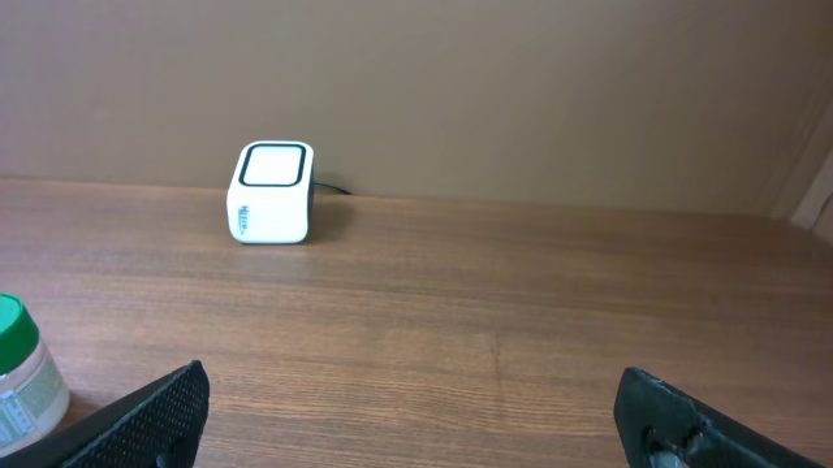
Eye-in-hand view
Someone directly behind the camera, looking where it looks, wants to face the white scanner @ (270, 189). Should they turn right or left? left
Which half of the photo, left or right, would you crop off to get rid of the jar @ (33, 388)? left
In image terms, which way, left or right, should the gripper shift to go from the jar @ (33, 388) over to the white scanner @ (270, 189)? right
